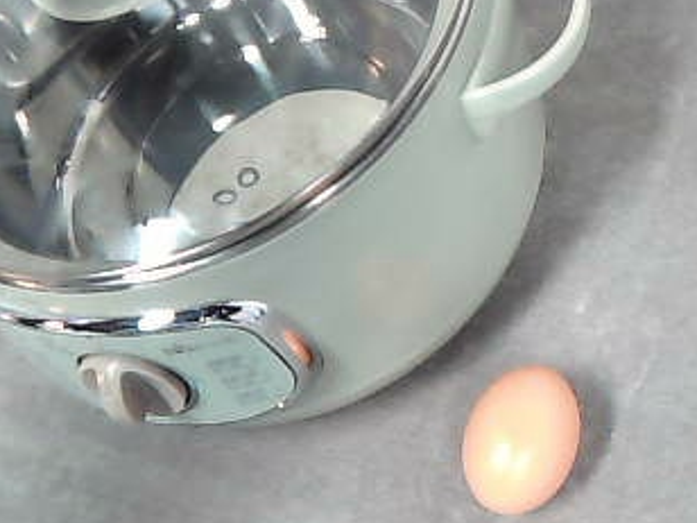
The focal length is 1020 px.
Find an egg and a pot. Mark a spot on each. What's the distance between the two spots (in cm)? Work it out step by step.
Egg: pixel (521, 440), depth: about 37.3 cm
Pot: pixel (365, 279), depth: about 35.4 cm
Offset in the image plane: about 8.0 cm
Depth offset = 37.3 - 35.4 = 1.9 cm
Distance = sqrt(offset in the image plane^2 + depth offset^2) = sqrt(8.0^2 + 1.9^2) = 8.2 cm
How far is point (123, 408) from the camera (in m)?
0.361
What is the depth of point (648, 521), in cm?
38.7
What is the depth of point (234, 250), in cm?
32.1
